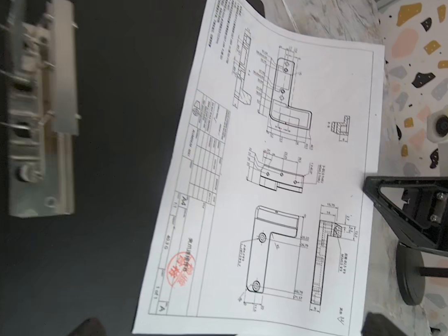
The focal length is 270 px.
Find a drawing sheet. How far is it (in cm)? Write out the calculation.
Pixel: (258, 260)
Opposite edges: (246, 333), (308, 36)
Size in pixels = sqrt((308 - 246)^2 + (333 - 36)^2) = 303 px
Physical size: about 29.8 cm
Distance = focal length * physical size / size in pixels = 270 * 29.8 / 303 = 26.6 cm
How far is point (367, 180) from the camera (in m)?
0.265
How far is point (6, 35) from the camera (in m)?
0.144
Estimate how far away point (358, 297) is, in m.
0.249
